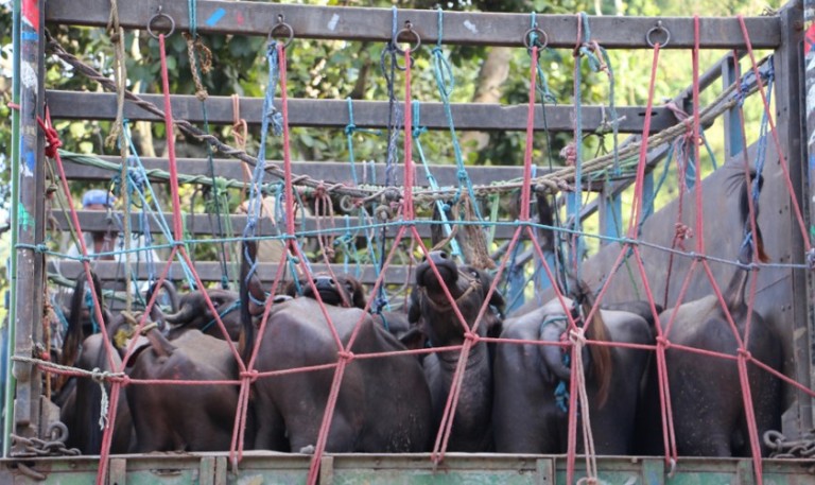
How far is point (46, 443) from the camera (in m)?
4.582
